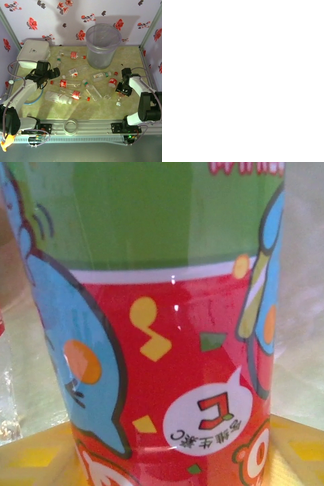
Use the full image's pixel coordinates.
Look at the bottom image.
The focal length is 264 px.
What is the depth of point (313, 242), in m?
0.099
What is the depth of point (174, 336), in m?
0.053
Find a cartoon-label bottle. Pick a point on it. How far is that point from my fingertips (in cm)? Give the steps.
Where the fingertips would meet: at (173, 427), depth ≈ 9.3 cm
Cartoon-label bottle: at (167, 331), depth ≈ 5.3 cm
Ahead = object depth − fingertip depth = 5.3 − 9.3 = -4.0 cm
Right of the fingertips ≈ -0.2 cm
Down from the fingertips ≈ -3.5 cm
Straight-line distance = √(ahead² + right² + down²) = √((-4.0)² + (-0.2)² + (-3.5)²) = 5.3 cm
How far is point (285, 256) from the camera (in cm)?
10.1
